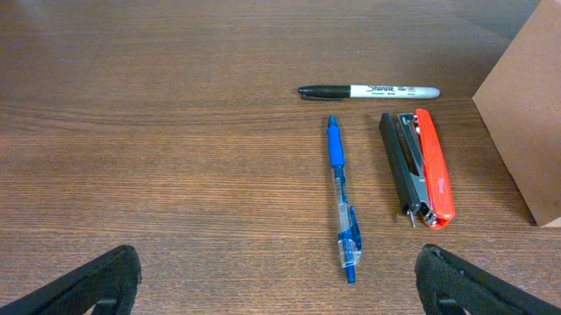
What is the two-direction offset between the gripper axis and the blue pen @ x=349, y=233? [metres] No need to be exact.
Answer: 0.05 m right; 0.06 m down
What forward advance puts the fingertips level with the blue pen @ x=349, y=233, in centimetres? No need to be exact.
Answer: 9 cm
